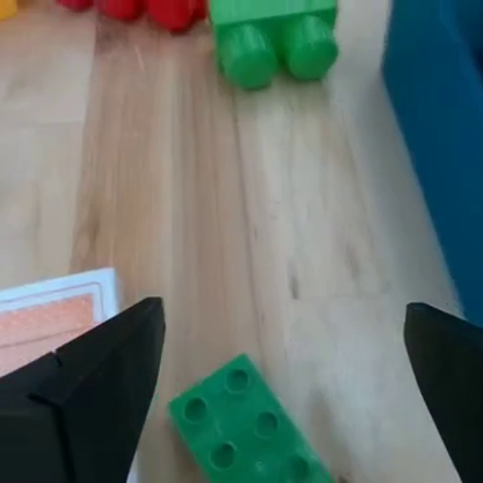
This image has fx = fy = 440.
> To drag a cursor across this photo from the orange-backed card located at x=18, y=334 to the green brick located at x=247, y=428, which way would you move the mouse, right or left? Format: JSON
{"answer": "right"}
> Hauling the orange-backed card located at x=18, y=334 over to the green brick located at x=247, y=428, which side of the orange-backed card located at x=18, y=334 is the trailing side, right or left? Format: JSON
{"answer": "left"}
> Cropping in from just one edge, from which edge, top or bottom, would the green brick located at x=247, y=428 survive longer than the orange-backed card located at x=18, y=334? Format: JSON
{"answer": "top"}
